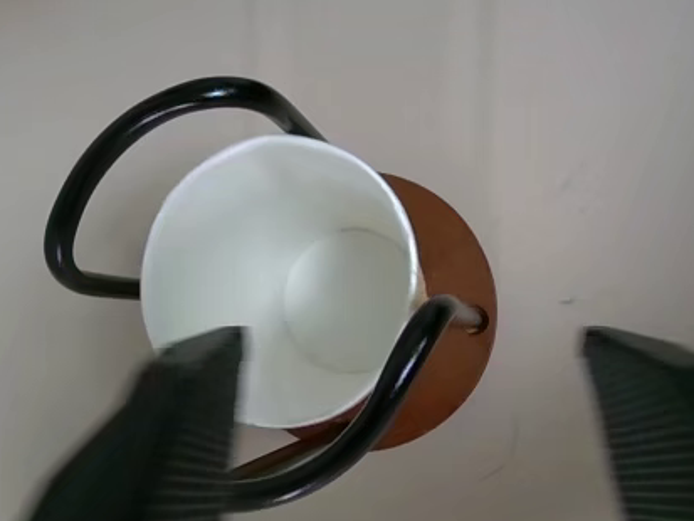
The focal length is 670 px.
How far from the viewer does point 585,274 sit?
24.2 centimetres

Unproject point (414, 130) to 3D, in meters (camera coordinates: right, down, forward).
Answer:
(0.026, -0.050, 0.258)

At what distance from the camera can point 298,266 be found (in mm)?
216

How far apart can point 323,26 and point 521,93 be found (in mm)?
82

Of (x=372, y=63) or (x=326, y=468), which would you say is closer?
(x=326, y=468)

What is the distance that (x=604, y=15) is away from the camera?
0.24 meters

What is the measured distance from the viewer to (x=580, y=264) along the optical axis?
243 mm

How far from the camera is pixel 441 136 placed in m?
0.26

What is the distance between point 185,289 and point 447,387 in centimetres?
10.0

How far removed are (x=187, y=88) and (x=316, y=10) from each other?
0.13 metres

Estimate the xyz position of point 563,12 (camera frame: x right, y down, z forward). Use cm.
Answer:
(8.0, -9.1, 24.8)

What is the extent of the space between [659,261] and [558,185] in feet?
0.15

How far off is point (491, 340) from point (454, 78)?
101 mm

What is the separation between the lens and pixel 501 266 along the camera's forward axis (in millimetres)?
249

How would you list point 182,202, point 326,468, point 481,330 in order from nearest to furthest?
point 326,468 < point 182,202 < point 481,330

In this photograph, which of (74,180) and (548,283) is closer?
(74,180)

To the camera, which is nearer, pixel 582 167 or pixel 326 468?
pixel 326 468

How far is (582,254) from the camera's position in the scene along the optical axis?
0.24 metres

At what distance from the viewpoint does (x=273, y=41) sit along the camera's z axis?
271mm

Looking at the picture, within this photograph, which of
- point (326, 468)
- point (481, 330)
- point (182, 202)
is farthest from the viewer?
point (481, 330)

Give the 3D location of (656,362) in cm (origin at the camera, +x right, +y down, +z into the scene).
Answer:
(3.8, 1.3, 8.1)

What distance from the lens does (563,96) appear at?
24.7cm
